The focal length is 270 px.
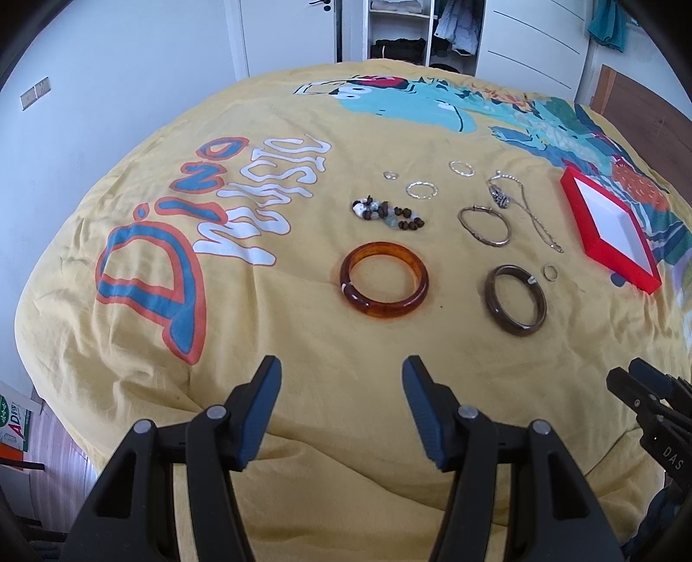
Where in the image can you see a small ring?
(550,273)

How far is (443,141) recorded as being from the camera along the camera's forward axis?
38.7cm

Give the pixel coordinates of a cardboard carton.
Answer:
(13, 424)

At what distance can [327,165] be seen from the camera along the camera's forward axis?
33.5 centimetres

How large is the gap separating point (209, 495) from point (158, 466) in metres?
0.027

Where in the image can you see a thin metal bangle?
[484, 225]

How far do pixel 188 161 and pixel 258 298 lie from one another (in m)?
0.347

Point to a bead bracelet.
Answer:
(386, 212)

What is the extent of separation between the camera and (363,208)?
27.5 cm

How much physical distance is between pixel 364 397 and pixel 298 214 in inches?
7.60

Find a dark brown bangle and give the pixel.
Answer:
(514, 300)

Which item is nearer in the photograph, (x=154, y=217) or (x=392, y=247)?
(x=392, y=247)

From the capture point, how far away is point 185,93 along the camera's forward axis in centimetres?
120.2

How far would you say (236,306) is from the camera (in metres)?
0.204

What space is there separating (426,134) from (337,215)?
285 millimetres

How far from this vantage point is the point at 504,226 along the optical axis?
0.920 feet

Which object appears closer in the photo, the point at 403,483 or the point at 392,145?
the point at 403,483

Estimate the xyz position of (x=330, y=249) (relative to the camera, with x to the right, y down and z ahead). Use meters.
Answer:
(-0.011, -0.039, 0.244)

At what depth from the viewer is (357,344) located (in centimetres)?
19.2

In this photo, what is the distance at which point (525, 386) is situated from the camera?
0.169 meters

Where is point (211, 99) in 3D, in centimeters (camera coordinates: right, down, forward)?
(-46.2, -67.7, 66.6)

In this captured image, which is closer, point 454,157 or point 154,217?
point 154,217

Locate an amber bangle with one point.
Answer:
(384,281)
